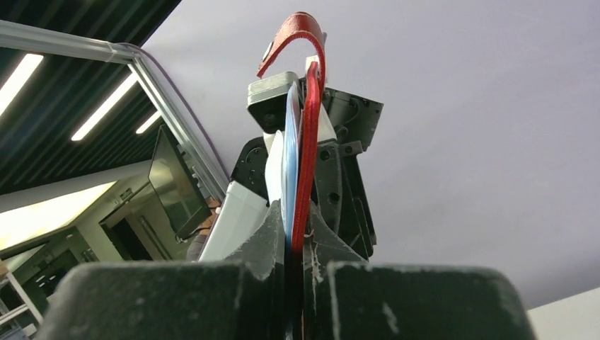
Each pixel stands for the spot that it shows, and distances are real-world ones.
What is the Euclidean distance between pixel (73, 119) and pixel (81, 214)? 2.28 metres
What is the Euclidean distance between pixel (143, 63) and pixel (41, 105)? 2.43 metres
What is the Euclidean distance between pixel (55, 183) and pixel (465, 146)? 4.36 metres
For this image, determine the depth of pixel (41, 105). 2.45 metres
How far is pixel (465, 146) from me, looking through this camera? 0.58 metres
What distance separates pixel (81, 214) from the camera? 4.49 metres
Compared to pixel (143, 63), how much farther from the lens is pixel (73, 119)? 2.11 metres
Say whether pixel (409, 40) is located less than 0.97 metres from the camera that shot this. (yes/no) yes
